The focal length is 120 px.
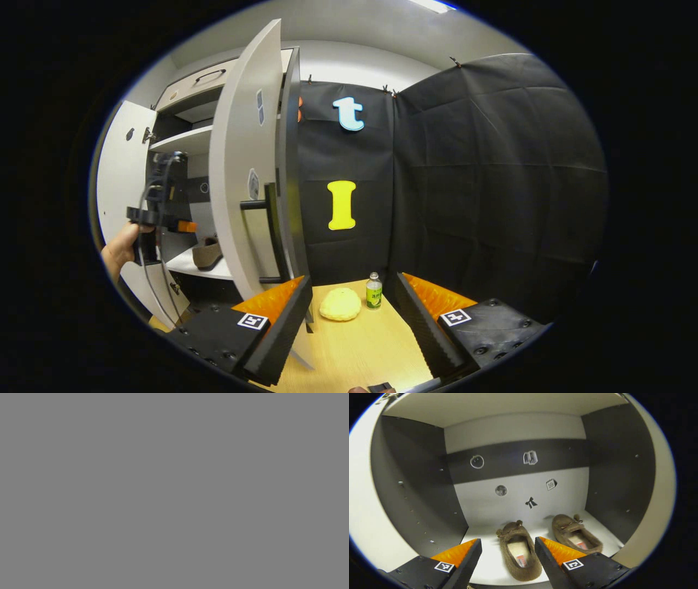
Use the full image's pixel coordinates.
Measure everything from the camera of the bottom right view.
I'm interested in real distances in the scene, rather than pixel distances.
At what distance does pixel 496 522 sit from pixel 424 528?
0.859ft

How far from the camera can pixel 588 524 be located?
346mm

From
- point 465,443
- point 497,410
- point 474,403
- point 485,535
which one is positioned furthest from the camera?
point 485,535

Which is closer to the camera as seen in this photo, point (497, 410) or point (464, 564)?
point (464, 564)

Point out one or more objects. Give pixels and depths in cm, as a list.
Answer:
- white shelf (488,566): 21.5 cm

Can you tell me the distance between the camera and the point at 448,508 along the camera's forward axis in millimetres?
275

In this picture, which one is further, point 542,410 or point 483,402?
point 542,410

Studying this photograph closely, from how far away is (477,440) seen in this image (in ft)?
0.932

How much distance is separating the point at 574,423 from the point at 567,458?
0.153 metres

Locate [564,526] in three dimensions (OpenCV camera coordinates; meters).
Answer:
(0.109, 0.103, 0.268)

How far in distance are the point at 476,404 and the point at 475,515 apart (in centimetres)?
39.5

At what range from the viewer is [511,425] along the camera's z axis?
0.936 ft

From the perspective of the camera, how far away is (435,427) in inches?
8.13

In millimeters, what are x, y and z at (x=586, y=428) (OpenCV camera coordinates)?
(240, -247, 300)

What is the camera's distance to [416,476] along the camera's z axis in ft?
0.502

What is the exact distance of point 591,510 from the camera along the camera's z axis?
0.382m

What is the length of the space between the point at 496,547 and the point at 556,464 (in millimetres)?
347

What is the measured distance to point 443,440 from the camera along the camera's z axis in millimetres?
251
